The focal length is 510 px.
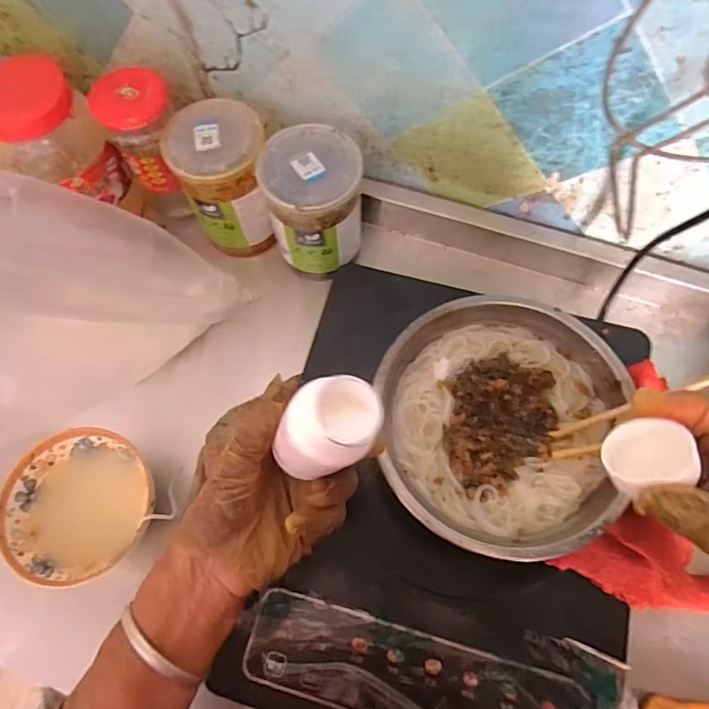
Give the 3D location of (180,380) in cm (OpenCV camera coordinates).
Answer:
(-16.8, 2.5, 49.2)

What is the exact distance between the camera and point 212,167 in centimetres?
42.4

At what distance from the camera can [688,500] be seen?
0.199 metres

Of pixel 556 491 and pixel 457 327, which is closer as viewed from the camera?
pixel 556 491

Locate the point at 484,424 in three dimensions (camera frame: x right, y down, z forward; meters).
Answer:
(0.093, 0.050, 0.367)

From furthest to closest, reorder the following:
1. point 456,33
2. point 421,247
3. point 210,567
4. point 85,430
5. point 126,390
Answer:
point 421,247
point 126,390
point 85,430
point 456,33
point 210,567

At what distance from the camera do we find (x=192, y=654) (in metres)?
0.266

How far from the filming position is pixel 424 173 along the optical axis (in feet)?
1.572

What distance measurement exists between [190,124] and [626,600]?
19.60 inches

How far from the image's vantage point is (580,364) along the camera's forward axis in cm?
38.7

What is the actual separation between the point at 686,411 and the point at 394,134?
1.101ft

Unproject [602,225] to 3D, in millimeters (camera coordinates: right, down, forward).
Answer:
(222, -115, 457)

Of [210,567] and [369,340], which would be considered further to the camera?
[369,340]

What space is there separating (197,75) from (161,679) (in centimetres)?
47.7

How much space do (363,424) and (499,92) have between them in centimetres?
29.1

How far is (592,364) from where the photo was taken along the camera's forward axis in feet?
1.240

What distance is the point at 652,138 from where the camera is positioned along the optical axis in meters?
0.371

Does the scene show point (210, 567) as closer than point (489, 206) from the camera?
Yes

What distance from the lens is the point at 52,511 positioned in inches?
16.24

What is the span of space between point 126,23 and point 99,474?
1.273 ft

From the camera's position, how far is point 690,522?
7.77 inches

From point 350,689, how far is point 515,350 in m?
0.269

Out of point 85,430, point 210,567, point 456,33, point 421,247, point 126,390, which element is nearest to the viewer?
point 210,567
